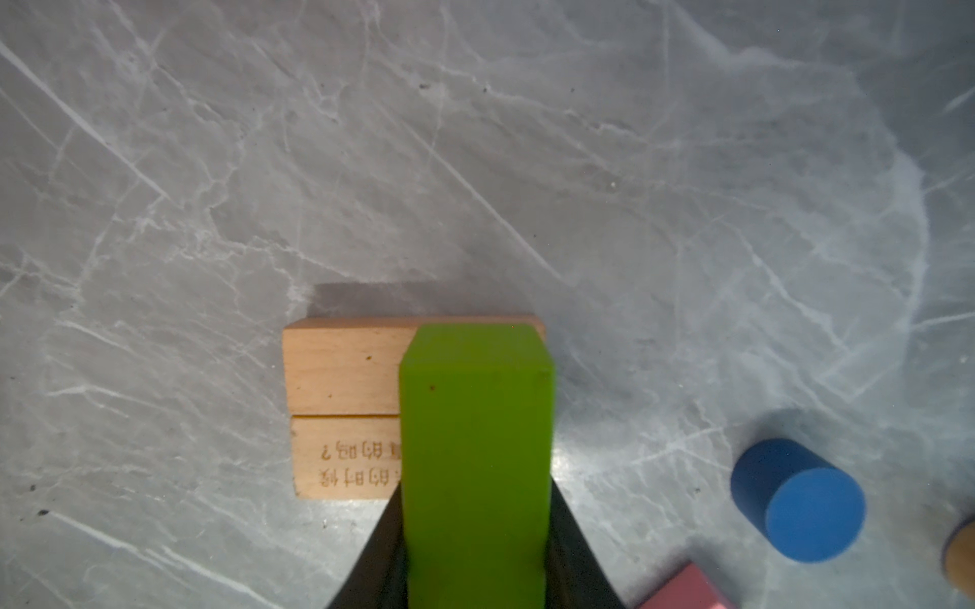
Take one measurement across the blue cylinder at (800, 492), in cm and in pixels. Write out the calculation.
True size: about 2.8 cm
Edge pixels: (770, 542), (822, 458)
Size in the image = sqrt((822 - 770)^2 + (542 - 458)^2) = 99 px
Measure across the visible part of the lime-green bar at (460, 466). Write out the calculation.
True size: about 2.9 cm
Edge pixels: (402, 466), (549, 466)
Size in the image = 549 - 402 = 147 px
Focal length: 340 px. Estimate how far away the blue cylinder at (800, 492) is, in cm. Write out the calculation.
Depth = focal length * true size / size in the image = 340 * 2.8 / 99 = 9.6 cm
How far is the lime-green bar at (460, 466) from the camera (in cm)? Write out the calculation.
Depth = focal length * true size / size in the image = 340 * 2.9 / 147 = 6.7 cm
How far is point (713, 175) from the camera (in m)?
0.105
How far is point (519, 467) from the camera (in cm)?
6.8
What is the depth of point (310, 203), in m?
0.107
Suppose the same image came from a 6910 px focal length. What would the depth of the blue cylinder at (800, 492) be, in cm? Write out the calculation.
Depth = focal length * true size / size in the image = 6910 * 2.8 / 99 = 195.4 cm
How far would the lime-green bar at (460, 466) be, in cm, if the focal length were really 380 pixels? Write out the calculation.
Depth = focal length * true size / size in the image = 380 * 2.9 / 147 = 7.5 cm
